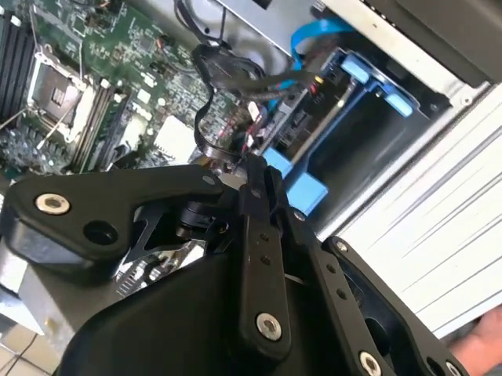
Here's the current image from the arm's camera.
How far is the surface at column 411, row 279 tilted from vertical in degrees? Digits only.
90
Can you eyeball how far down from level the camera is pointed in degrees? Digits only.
61
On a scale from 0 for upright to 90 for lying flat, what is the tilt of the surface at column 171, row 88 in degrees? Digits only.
88
